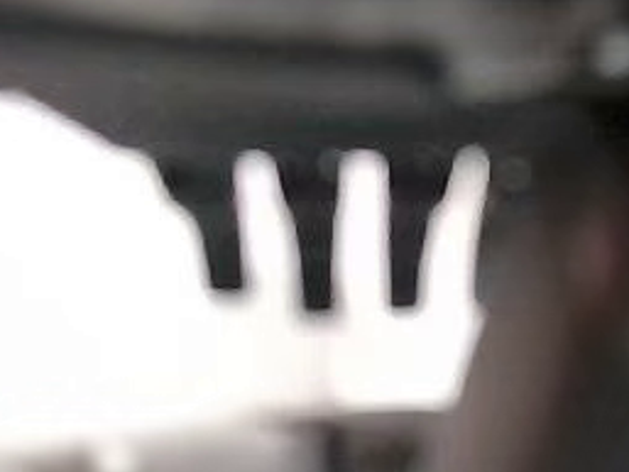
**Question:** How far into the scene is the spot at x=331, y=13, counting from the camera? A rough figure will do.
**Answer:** 2 inches

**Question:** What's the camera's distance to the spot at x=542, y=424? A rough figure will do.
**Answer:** 2 inches

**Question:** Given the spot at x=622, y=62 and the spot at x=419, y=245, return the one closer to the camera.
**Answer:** the spot at x=622, y=62

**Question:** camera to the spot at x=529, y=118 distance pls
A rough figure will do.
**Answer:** 2 inches

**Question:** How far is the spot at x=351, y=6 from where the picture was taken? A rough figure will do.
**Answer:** 2 inches

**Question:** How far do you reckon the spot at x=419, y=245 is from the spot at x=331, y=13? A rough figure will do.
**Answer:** 4 inches

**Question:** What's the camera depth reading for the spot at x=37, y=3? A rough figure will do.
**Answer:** 2 inches

